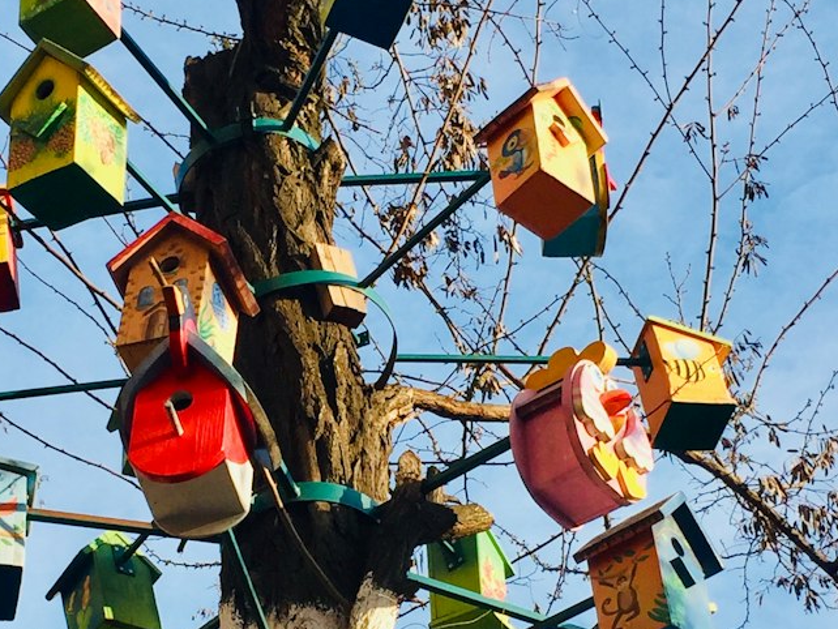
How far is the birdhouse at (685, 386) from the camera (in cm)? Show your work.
Endpoints: (680, 324), (680, 456)
Actual span ≈ 35.5 cm
Span in pixels = 456 - 324 = 132 px
Focal length ≈ 2000 px
Depth = focal length × actual span / span in pixels = 2000 × 35.5 / 132 = 537.9 cm
